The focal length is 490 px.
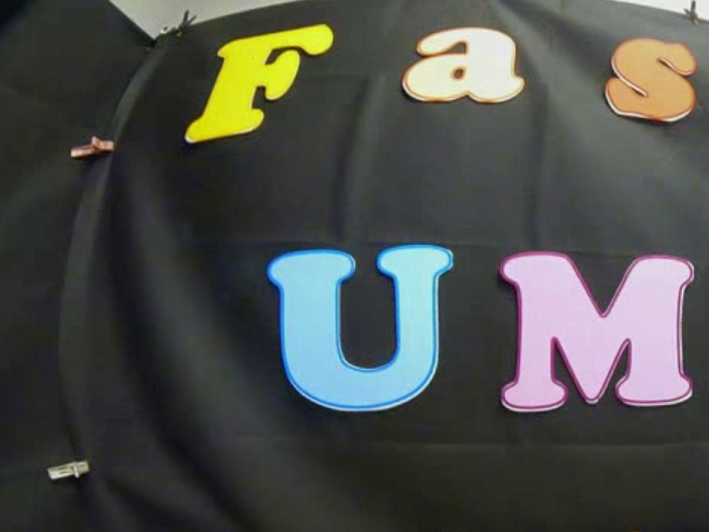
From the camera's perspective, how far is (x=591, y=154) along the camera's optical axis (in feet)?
2.733

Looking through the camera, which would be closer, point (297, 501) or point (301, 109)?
point (297, 501)

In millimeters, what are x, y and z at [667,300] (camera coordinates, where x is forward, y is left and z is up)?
(729, -551, -54)

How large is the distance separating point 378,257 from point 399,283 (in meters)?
0.066

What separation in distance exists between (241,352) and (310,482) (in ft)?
0.964

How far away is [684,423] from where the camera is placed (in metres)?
0.667

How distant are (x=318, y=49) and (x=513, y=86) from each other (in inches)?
18.11

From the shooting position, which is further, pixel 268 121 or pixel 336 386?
pixel 268 121

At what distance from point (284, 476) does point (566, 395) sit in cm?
55.1

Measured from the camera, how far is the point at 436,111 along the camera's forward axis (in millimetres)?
921

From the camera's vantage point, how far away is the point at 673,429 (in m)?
0.670

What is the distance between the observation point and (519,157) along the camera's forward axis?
86.2 cm

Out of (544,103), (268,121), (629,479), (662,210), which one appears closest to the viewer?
(629,479)

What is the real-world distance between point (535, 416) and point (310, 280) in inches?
19.35

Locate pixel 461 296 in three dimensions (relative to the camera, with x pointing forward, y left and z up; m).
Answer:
(0.831, -0.188, -0.062)

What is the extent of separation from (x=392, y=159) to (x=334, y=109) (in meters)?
0.192

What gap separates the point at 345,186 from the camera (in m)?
0.917

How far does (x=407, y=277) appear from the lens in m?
0.855

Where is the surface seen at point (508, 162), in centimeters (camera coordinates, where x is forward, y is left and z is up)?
(86.4, -26.9, 22.5)

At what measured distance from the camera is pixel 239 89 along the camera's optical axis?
3.455ft

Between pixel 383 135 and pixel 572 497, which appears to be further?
pixel 383 135

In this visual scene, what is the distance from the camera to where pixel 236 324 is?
91.0 cm

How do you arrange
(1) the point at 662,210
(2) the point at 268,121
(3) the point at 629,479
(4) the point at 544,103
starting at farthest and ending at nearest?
(2) the point at 268,121 > (4) the point at 544,103 > (1) the point at 662,210 > (3) the point at 629,479
